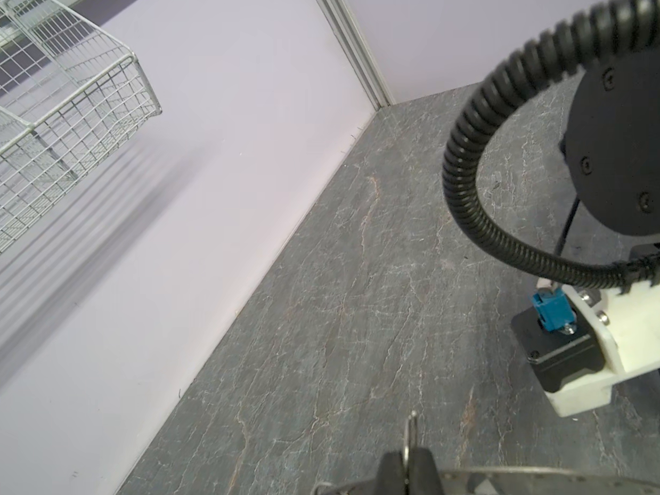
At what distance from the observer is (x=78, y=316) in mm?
510

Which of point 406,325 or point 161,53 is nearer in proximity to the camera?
point 406,325

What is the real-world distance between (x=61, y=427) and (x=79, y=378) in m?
0.055

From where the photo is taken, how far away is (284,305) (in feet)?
1.754

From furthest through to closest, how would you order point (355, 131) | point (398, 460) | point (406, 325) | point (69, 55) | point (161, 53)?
1. point (355, 131)
2. point (161, 53)
3. point (69, 55)
4. point (406, 325)
5. point (398, 460)

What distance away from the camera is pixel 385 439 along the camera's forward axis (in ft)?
1.016

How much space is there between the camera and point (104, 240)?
1.730 feet

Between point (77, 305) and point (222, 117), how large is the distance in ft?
1.039

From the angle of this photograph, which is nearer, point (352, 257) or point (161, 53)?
point (352, 257)

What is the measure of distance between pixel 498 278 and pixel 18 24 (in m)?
0.543

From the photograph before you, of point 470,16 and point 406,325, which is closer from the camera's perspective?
point 406,325

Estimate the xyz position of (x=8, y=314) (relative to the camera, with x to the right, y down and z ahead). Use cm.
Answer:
(-34.8, 7.2, 47.3)

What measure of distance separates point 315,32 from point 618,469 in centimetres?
78.0

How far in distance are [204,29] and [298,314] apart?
42.7 cm

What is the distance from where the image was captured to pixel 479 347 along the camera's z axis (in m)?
0.307

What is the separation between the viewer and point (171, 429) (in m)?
0.511

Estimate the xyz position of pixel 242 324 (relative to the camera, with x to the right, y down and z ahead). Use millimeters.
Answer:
(-125, 110, 568)

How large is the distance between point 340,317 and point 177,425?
10.18 inches

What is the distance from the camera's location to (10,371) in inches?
18.64

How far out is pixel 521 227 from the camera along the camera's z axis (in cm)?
36.1

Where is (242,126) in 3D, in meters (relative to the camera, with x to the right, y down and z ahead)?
(-0.136, -0.185, 0.643)

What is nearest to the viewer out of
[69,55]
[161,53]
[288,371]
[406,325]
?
[406,325]

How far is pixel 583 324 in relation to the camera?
0.459 ft
